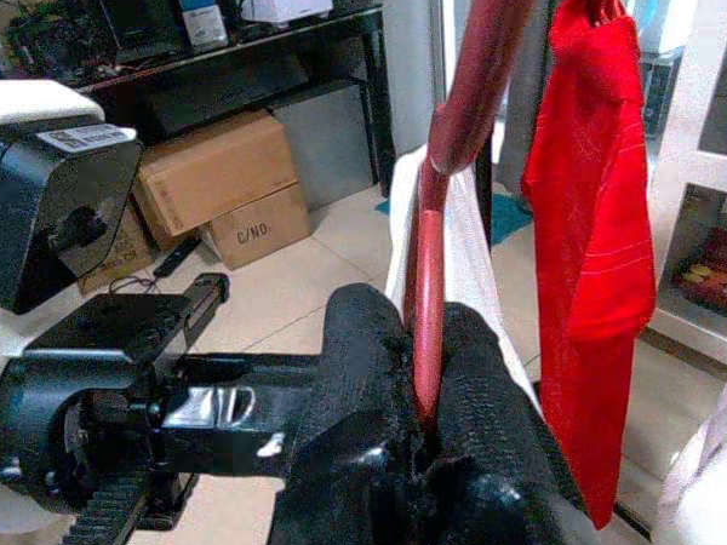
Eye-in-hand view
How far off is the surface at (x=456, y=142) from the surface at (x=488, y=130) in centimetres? approx. 0.5 centimeters
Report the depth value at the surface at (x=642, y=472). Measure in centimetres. approx. 88.1 centimeters
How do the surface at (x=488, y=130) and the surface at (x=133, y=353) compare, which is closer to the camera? the surface at (x=488, y=130)
